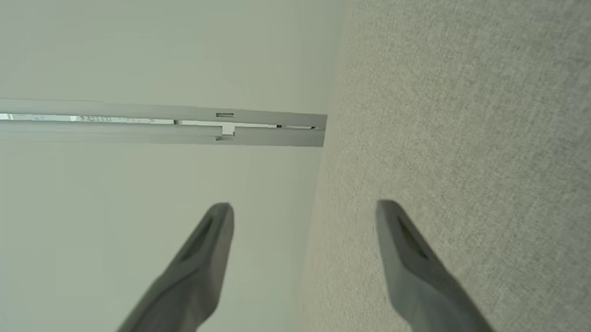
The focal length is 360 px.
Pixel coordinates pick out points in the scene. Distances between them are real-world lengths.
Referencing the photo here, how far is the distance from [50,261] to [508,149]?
96.5 centimetres

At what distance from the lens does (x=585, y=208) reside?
12.0 cm

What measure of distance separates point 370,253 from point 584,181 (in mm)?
170

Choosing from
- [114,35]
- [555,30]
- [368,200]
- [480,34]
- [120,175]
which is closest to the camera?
[555,30]

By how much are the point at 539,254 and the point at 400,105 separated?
12.9 cm

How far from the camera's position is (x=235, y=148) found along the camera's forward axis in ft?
2.551

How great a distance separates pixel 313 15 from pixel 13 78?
557 mm

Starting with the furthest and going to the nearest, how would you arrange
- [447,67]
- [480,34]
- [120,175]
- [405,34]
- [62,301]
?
[62,301] → [120,175] → [405,34] → [447,67] → [480,34]

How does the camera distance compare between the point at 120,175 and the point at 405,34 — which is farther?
the point at 120,175

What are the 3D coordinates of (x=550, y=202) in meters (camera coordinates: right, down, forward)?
(0.094, 0.014, 0.133)

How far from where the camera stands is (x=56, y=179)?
28.94 inches

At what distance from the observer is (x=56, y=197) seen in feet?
2.470

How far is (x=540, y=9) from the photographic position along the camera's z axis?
0.139m

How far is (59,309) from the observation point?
2.912 feet

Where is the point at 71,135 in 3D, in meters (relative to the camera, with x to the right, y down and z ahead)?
(-0.431, -0.059, 0.696)

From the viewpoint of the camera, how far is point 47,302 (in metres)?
0.871

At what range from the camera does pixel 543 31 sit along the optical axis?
13.8cm

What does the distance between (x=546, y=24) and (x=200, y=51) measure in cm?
62.8

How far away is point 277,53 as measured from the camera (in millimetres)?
703

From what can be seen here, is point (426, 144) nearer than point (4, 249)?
Yes

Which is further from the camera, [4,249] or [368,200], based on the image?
[4,249]

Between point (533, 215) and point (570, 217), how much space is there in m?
0.015

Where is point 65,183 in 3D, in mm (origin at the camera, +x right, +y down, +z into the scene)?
(-476, 36, 744)
